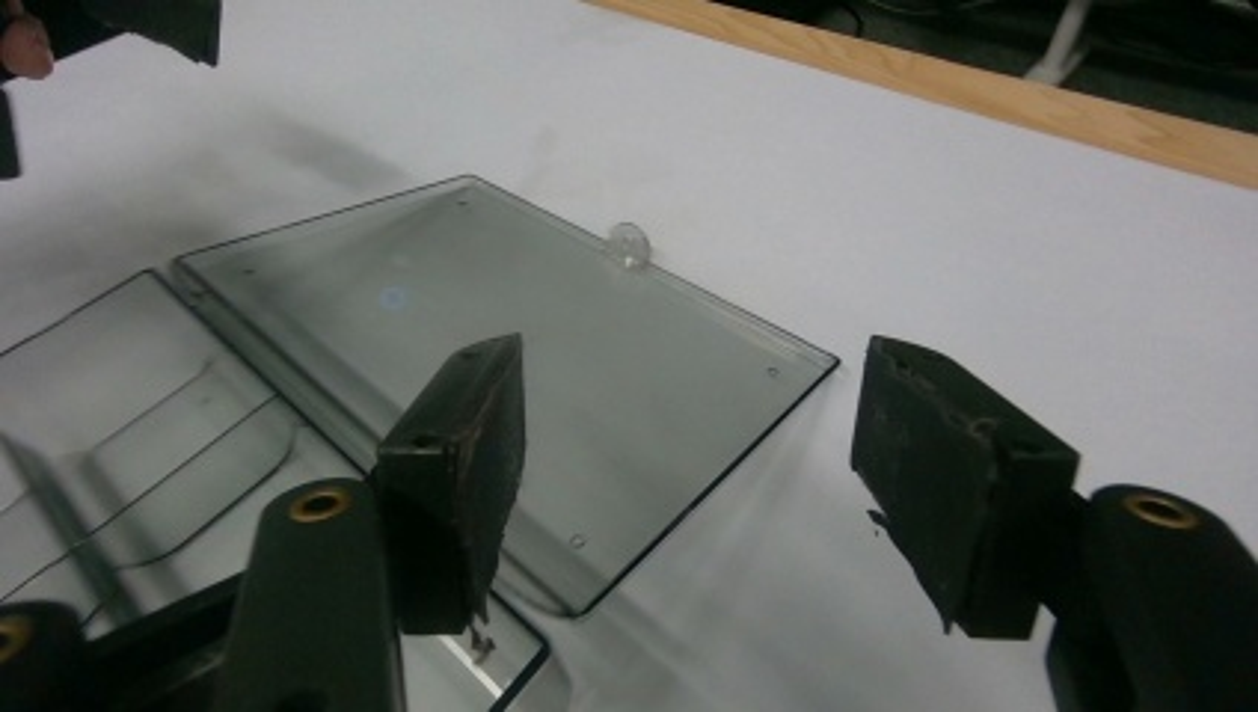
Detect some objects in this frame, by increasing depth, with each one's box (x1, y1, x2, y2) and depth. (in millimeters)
clear plastic lid: [175, 178, 837, 617]; 212 mm
clear plastic container: [0, 178, 837, 709]; 217 mm

